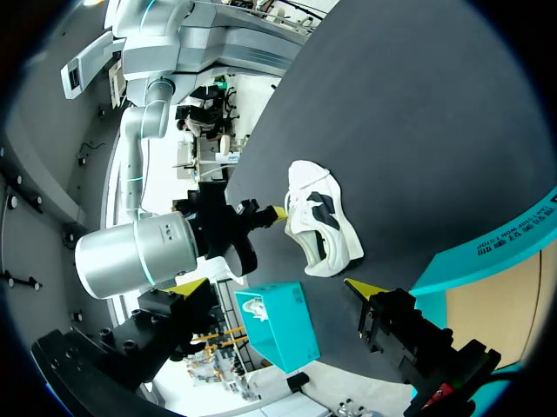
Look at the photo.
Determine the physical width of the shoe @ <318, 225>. about 12.9 cm
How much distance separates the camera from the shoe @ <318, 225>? about 34.7 cm
